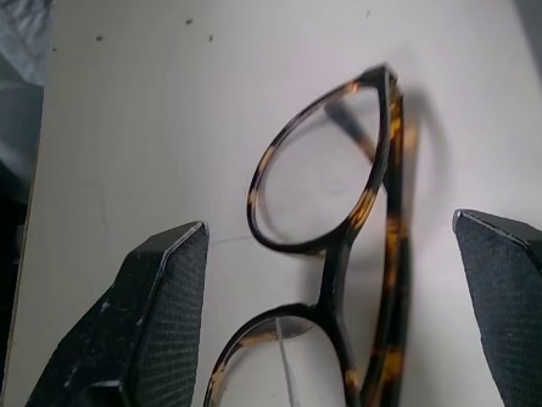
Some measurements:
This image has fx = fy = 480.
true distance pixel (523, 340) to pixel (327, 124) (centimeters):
9.3
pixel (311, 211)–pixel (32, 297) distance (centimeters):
9.2
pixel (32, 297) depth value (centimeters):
15.3
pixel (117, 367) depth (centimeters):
6.1
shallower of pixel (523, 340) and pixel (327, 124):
pixel (523, 340)
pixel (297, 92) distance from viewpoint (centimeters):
16.0
